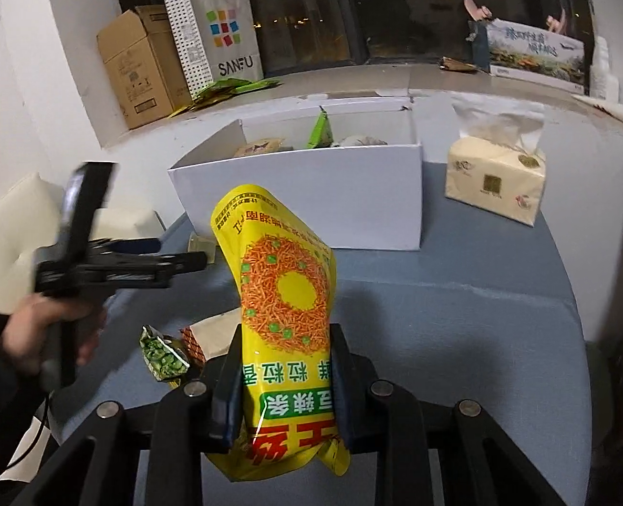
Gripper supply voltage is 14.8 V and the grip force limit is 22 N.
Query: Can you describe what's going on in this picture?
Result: A black gripper holds a yellow snack bag above a blue-grey table with a white box, a tissue pack and small snack packets, while a hand at the left holds another black gripper device.
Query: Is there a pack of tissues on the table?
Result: Yes, a cream-coloured pack of tissues is sitting on the table.
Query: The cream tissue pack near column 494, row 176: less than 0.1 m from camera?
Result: No.
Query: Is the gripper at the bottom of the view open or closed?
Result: Closed around the yellow bag
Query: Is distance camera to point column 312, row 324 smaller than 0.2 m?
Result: Yes.
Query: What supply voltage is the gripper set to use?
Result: 14.8 V
